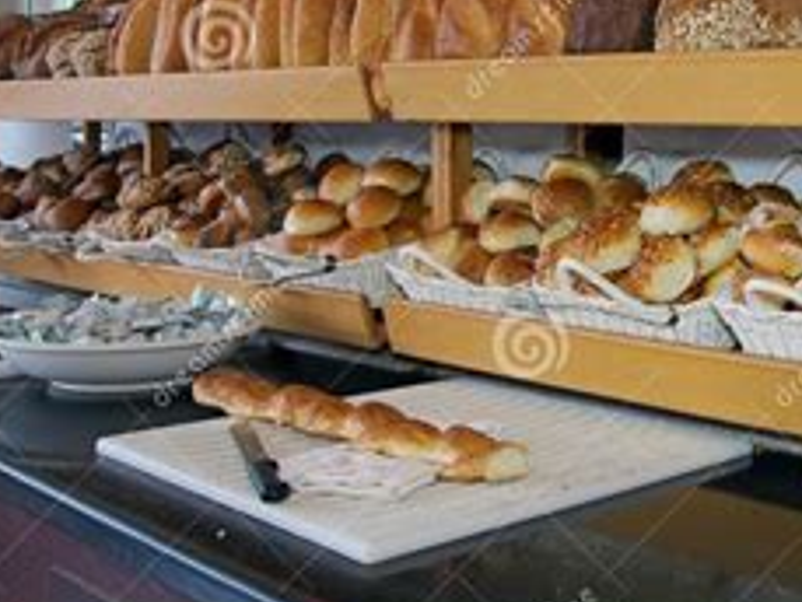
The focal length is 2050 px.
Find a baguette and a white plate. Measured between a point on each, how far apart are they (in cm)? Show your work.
Baguette: pixel (365, 428), depth ≈ 191.1 cm
White plate: pixel (117, 362), depth ≈ 223.1 cm
Difference across the image ≈ 32.2 cm
Depth difference = 223.1 − 191.1 = 32.0 cm
Total distance = √(difference across the image² + depth difference²) = √(32.2² + 32.0²) = 45.4 cm
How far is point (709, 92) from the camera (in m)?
1.929
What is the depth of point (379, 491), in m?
1.791
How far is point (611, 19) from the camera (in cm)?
207.4
